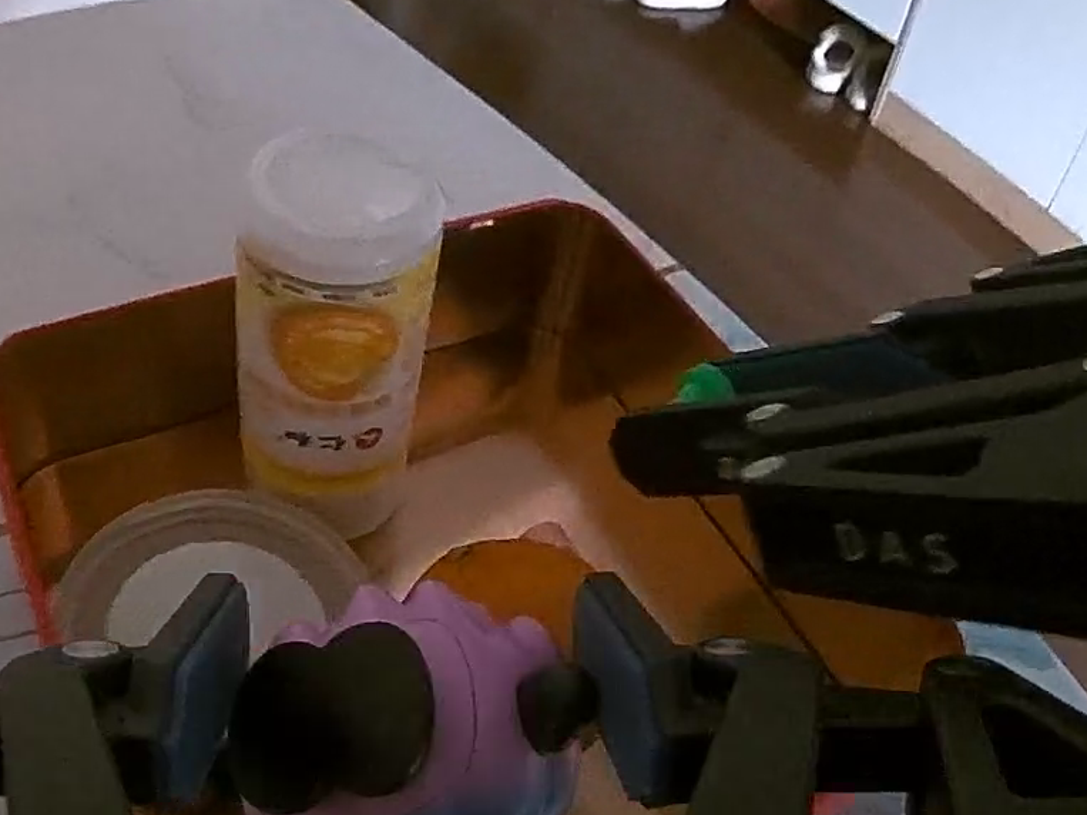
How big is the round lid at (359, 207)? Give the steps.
True size ≈ 4.1 cm
Opposite edges: (251, 204), (444, 210)
Apparent size = √((444 − 251)² + (210 − 204)²) = 193 px
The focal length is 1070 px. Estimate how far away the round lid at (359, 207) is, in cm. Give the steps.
Depth = focal length × true size ÷ apparent size = 1070 × 4.1 ÷ 193 = 22.7 cm
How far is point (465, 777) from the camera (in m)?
0.132
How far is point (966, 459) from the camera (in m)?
0.131
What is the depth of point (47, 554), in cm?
27.5
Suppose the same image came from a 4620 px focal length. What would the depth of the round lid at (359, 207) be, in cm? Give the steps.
Depth = focal length × true size ÷ apparent size = 4620 × 4.1 ÷ 193 = 98.1 cm
